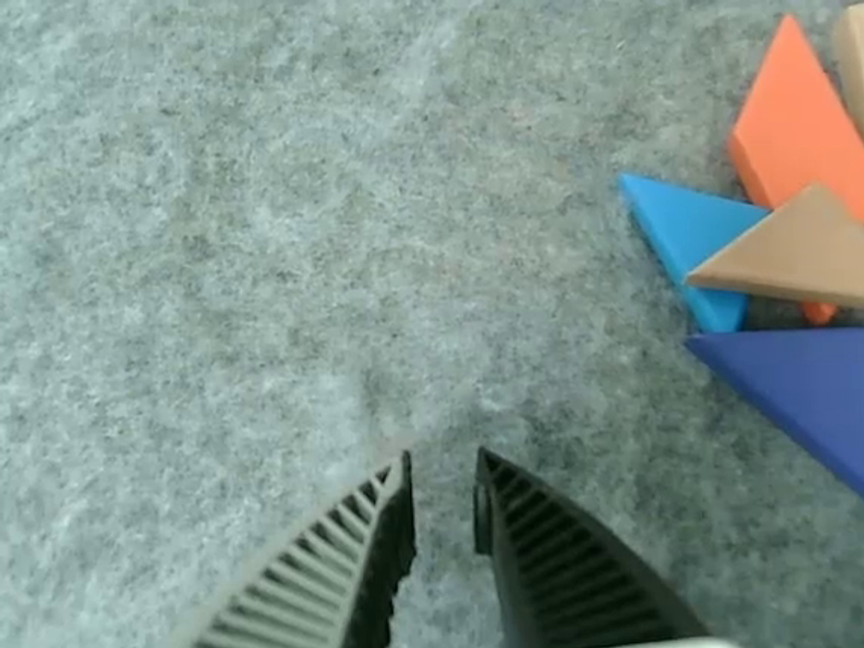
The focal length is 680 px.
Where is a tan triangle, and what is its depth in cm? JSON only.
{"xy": [810, 258], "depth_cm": 14.4}
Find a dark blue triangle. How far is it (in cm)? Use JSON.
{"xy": [855, 400], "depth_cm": 14.1}
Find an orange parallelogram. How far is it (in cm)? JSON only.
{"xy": [802, 127], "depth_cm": 16.0}
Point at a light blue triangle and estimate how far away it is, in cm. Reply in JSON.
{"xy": [681, 227], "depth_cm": 15.2}
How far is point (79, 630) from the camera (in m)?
0.146
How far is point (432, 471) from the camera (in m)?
0.148
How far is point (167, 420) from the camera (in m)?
0.157
